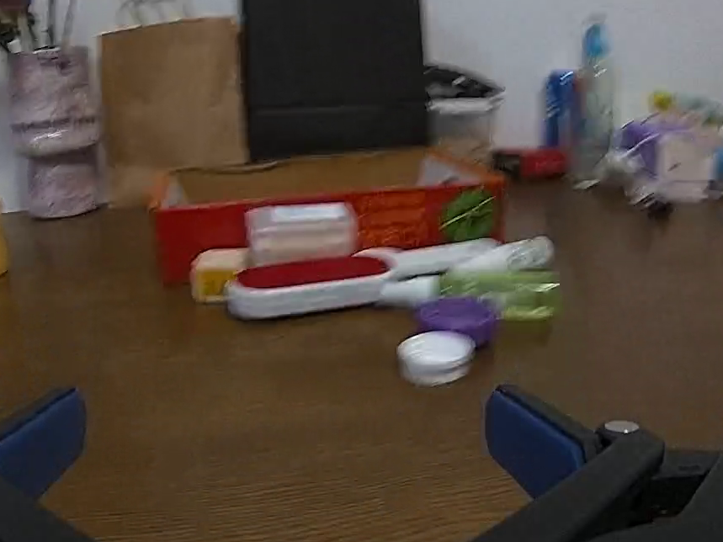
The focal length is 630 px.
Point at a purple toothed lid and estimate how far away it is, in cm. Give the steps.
Pixel: (470, 318)
Endpoints: (420, 305), (495, 327)
Size in pixels = √((495 - 420)² + (327 - 305)²) = 78 px
Physical size ≈ 5.3 cm
Depth = focal length · physical size / size in pixels = 630 · 5.3 / 78 = 42.8 cm
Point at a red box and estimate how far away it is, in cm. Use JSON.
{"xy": [409, 196], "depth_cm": 55.9}
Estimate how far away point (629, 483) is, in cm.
7.6
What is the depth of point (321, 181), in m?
0.78
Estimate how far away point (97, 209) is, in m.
0.88
